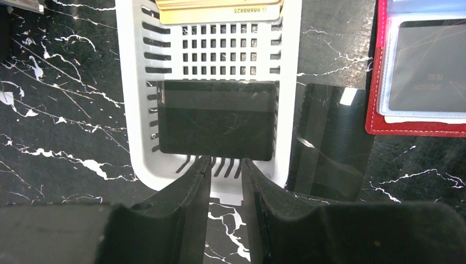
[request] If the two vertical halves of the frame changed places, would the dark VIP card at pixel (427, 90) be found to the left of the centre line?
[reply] yes
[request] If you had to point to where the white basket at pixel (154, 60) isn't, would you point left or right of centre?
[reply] right
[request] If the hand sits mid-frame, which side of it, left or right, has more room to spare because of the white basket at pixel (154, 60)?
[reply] right
